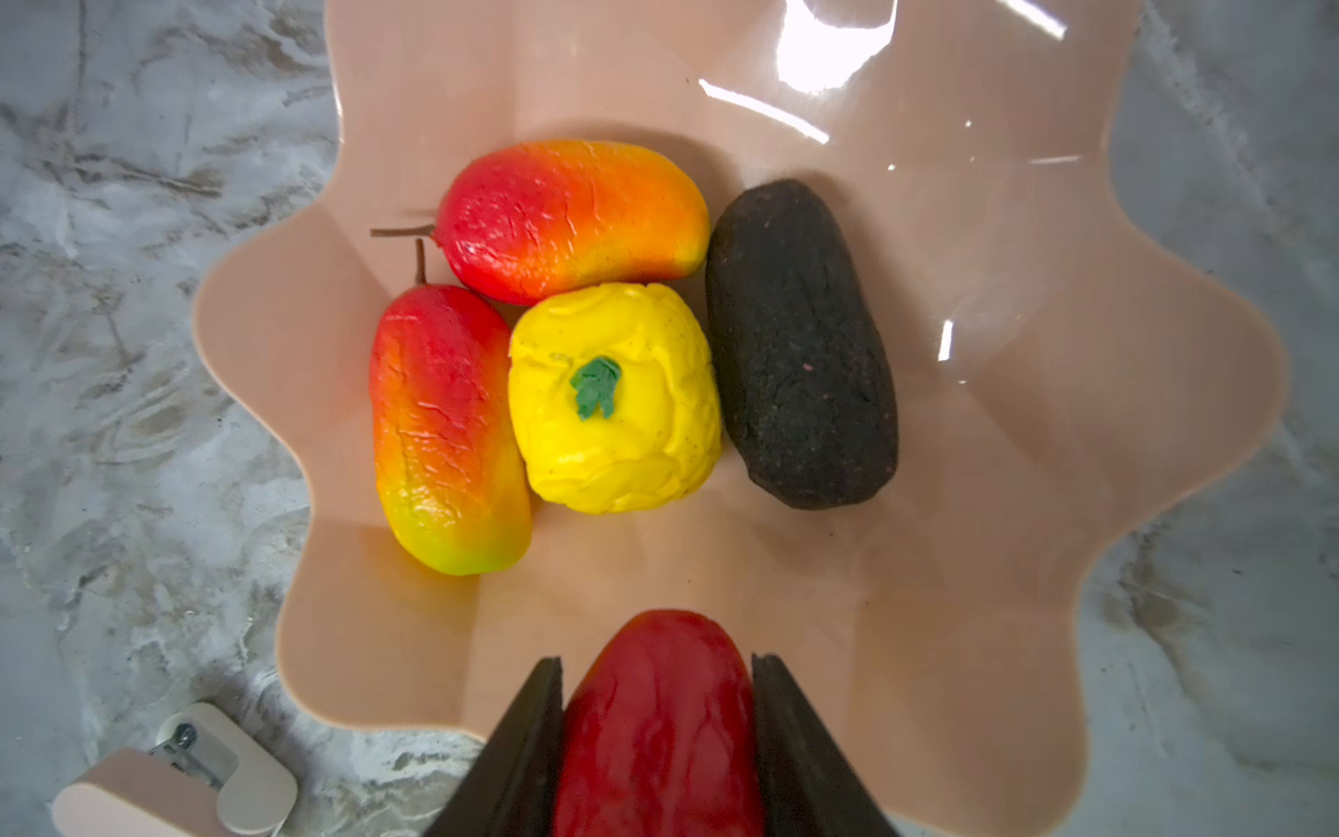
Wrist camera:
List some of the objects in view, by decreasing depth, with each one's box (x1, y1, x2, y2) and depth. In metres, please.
1. red yellow mango: [432, 140, 711, 305]; 0.129 m
2. red yellow mango: [370, 284, 531, 575]; 0.126 m
3. black oblong object: [706, 179, 898, 509]; 0.124 m
4. pink scalloped bowl: [195, 0, 1287, 836]; 0.122 m
5. yellow bell pepper: [508, 283, 721, 514]; 0.117 m

